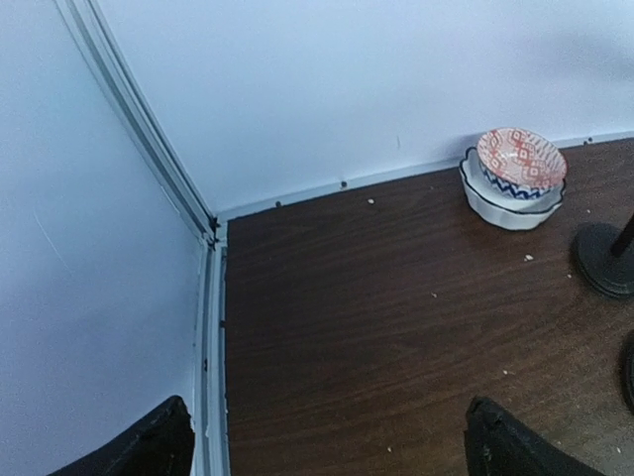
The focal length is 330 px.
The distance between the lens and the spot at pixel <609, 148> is 42.2 centimetres.
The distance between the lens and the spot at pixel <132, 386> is 25.8 centimetres.
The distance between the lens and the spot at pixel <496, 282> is 33.1 centimetres.
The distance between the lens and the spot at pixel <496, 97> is 40.6 centimetres.
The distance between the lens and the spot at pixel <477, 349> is 29.3 centimetres.
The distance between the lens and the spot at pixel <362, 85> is 38.0 centimetres.
